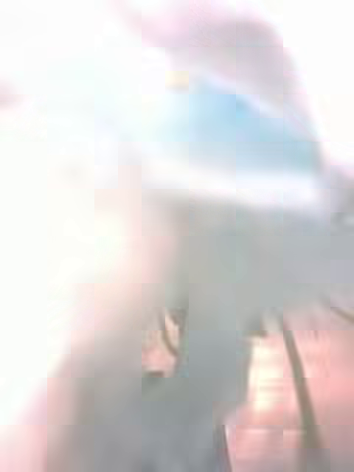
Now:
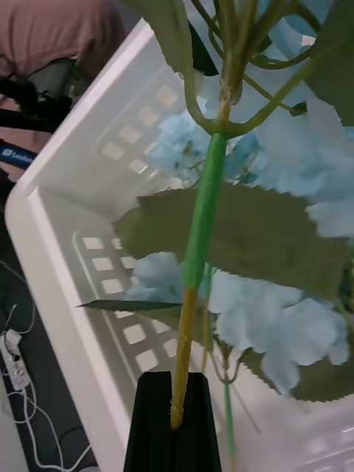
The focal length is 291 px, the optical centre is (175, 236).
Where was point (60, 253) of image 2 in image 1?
out of view
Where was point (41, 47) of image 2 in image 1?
out of view
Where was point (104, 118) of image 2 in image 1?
out of view
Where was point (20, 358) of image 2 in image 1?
out of view
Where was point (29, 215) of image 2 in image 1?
out of view
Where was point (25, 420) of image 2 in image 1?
out of view
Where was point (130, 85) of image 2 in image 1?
out of view
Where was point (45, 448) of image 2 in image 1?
out of view
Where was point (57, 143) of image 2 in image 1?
out of view
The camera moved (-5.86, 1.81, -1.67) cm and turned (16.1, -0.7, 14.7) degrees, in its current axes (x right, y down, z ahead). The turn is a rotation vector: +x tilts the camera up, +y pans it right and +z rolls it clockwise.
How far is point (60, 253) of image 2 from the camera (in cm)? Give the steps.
Match in image 1: out of view, so can't triangulate
Depth by eye ≈ 26.5 cm
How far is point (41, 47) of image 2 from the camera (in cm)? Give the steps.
Match in image 1: out of view, so can't triangulate
Depth by eye ≈ 89.2 cm
